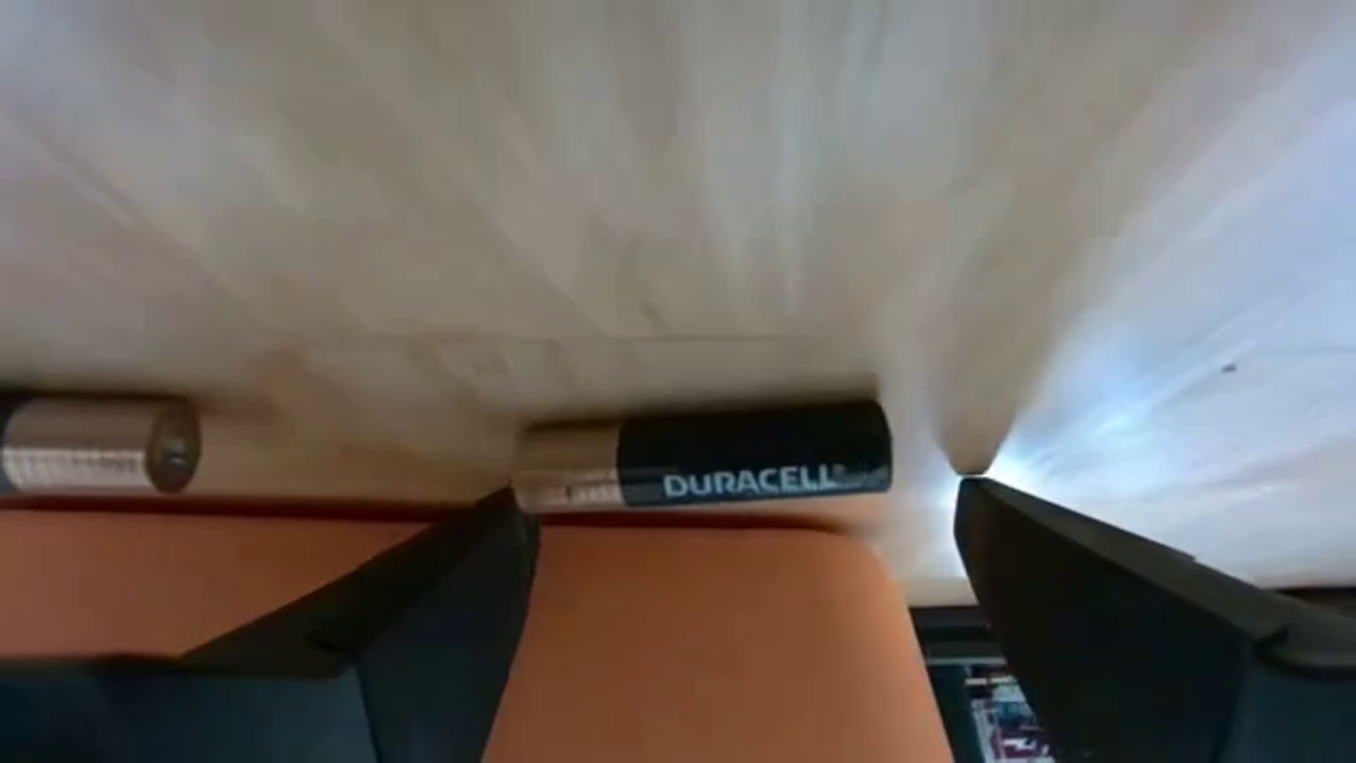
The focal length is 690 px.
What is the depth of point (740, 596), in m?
0.13
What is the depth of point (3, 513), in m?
0.12
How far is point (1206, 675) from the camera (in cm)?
6.0
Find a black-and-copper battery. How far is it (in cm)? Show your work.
Pixel: (710, 486)
Edge pixels: (511, 474), (891, 444)
Apparent size = sqrt((891 - 511)^2 + (474 - 444)^2) = 381 px
Real size ≈ 4.8 cm
Depth = focal length * real size / apparent size = 690 * 4.8 / 381 = 8.7 cm
